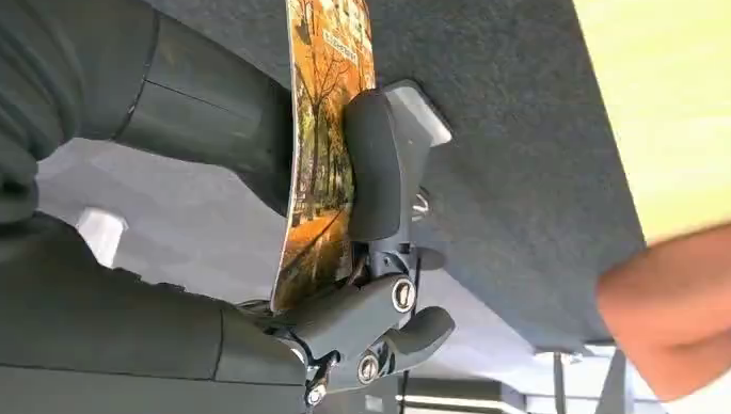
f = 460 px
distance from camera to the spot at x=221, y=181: 2.02 m
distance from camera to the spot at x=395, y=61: 1.28 m
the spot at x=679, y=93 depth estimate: 0.29 m
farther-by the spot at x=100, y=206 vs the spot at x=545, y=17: 1.34 m
